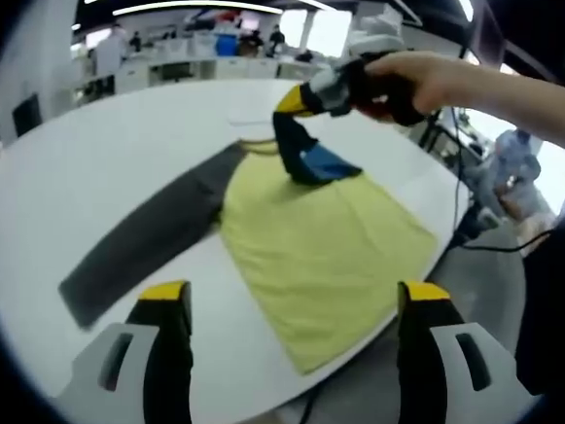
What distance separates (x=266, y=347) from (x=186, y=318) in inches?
5.73

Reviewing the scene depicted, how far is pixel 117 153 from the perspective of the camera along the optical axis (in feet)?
1.17

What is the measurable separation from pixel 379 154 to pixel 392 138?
23.4 centimetres

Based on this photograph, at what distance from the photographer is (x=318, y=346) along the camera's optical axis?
198 mm

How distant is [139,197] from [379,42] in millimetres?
415

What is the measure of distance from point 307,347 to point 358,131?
694 mm

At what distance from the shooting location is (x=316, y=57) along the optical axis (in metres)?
2.67

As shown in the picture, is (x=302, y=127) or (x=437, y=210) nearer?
(x=302, y=127)

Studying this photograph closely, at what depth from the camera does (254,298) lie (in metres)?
0.23

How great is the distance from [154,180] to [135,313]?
32.7cm

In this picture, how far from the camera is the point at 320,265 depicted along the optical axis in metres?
0.28

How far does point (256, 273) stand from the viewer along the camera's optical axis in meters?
0.25

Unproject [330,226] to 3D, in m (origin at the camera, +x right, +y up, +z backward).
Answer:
(0.077, -0.023, -0.331)

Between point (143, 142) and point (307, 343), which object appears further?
point (143, 142)

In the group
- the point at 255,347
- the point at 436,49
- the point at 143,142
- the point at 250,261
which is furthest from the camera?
the point at 436,49

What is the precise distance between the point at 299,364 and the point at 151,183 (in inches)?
14.28

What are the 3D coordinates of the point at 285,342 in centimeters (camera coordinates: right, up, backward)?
(0.1, -14.6, -19.7)

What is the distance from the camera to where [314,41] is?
13.421 feet

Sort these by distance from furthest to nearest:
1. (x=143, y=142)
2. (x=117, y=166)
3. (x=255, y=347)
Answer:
(x=143, y=142) > (x=117, y=166) > (x=255, y=347)

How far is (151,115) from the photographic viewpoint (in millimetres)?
509

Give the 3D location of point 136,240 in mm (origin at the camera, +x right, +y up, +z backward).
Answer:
(-208, -45, -240)

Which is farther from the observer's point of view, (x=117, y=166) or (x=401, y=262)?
(x=117, y=166)

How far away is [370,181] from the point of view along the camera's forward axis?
1.462ft
